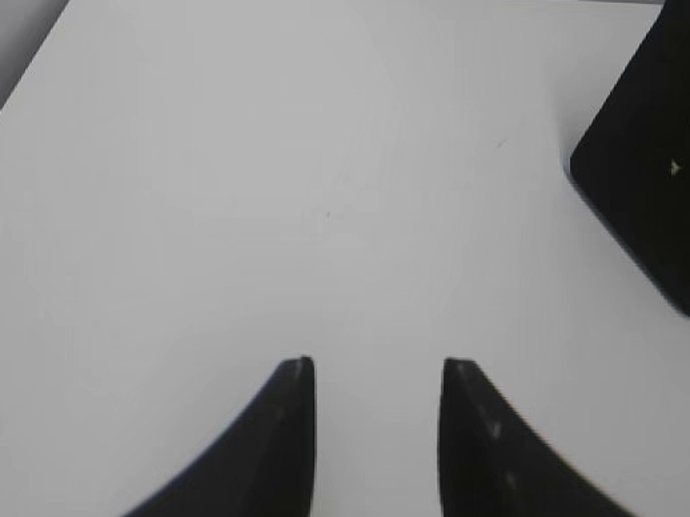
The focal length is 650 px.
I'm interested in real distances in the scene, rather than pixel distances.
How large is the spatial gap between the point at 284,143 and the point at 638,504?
338mm

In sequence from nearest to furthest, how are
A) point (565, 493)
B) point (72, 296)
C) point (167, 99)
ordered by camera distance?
1. point (565, 493)
2. point (72, 296)
3. point (167, 99)

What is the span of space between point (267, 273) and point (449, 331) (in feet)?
0.395

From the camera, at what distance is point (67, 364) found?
37.1cm

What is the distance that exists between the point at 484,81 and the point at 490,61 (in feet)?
0.116

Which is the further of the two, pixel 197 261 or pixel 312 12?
pixel 312 12

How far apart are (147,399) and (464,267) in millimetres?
210

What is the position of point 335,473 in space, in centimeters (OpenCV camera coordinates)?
(-0.5, 10.9, 33.6)

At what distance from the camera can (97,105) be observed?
20.75 inches

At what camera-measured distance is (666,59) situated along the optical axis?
0.378 meters

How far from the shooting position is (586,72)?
0.594 m

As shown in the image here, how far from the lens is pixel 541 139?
1.722 ft

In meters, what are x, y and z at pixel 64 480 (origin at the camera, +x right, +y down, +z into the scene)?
(-0.136, 0.107, 0.329)

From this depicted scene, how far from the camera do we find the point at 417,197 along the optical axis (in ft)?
1.551

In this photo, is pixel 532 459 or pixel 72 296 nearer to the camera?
pixel 532 459

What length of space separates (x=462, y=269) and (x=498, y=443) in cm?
34.5

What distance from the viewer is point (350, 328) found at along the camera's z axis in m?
0.394

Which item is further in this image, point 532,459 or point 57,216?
point 57,216

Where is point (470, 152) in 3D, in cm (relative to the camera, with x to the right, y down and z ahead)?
(9.9, -8.4, 50.9)

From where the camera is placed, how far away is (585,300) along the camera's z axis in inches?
16.35

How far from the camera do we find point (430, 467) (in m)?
0.339

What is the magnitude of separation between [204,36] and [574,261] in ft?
1.280

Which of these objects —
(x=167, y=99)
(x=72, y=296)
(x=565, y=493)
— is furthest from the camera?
(x=167, y=99)
